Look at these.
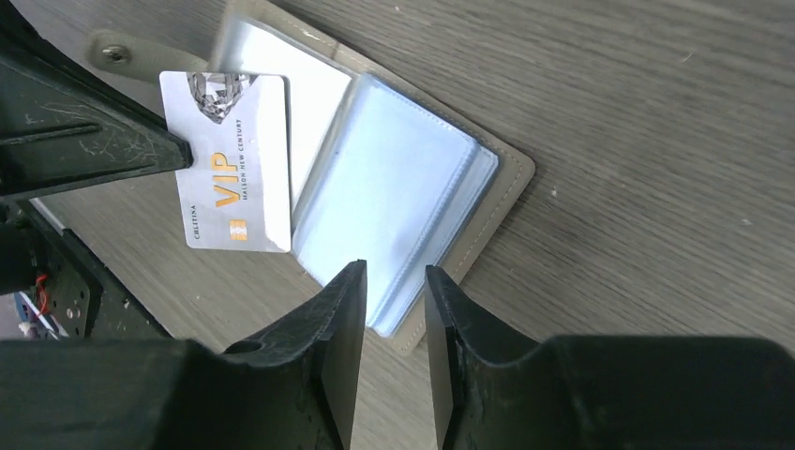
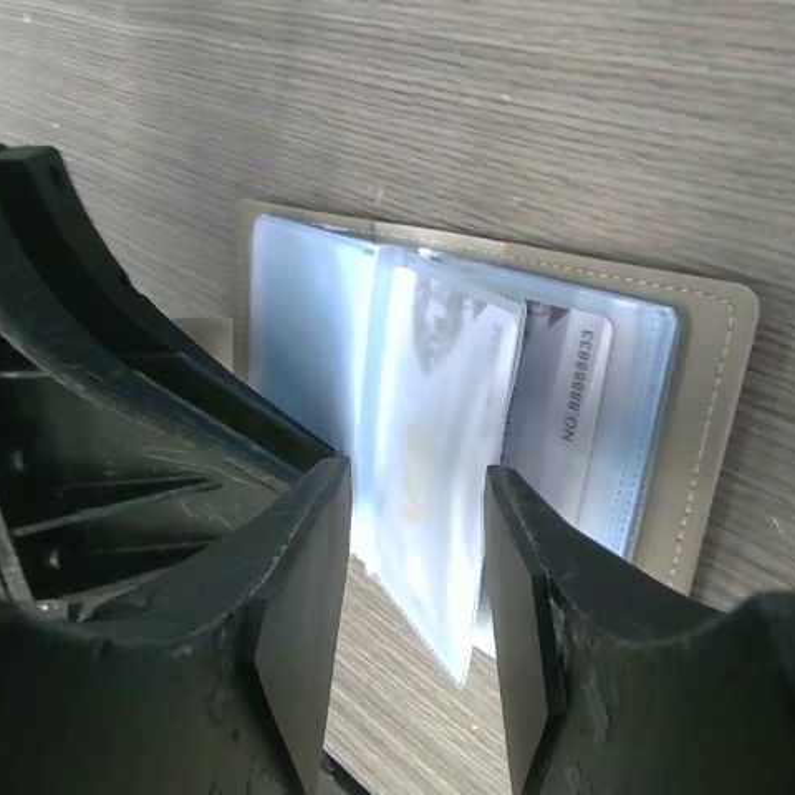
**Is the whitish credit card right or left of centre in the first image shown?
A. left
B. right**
A. left

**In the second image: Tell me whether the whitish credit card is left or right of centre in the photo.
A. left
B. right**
B. right

